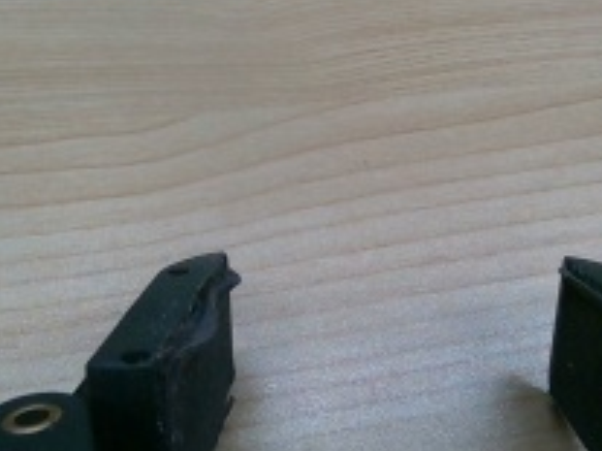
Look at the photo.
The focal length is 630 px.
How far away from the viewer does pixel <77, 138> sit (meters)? About 0.145 meters.
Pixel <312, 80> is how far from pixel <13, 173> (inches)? About 2.8 inches.
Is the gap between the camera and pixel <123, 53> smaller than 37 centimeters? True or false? True.
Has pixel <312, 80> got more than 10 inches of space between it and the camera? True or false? False.
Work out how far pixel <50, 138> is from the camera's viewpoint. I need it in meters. About 0.145 meters.
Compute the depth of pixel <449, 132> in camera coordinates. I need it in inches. About 5.8 inches.
